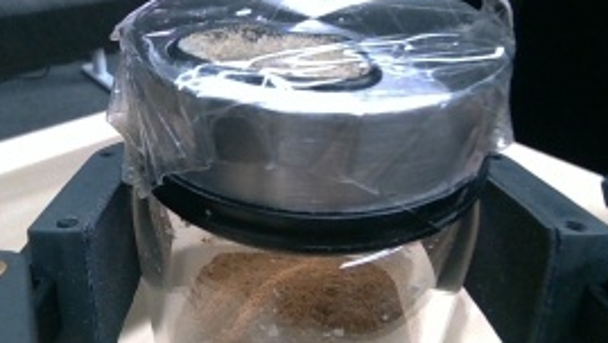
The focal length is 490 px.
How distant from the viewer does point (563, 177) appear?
477 mm

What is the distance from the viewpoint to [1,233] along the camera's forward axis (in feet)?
1.114

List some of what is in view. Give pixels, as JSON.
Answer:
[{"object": "silver lid", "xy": [315, 93]}]

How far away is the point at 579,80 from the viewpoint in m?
0.851

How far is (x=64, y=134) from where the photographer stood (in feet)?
1.530

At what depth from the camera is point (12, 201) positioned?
37.0cm

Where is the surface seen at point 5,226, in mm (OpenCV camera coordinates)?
(-222, 42, 346)

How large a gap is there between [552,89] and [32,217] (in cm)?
84.5

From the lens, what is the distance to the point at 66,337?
0.071 meters

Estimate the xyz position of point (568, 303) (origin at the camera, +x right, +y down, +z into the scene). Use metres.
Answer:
(0.038, 0.019, 0.077)

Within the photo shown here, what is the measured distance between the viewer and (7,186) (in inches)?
15.18

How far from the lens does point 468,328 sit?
0.320 m
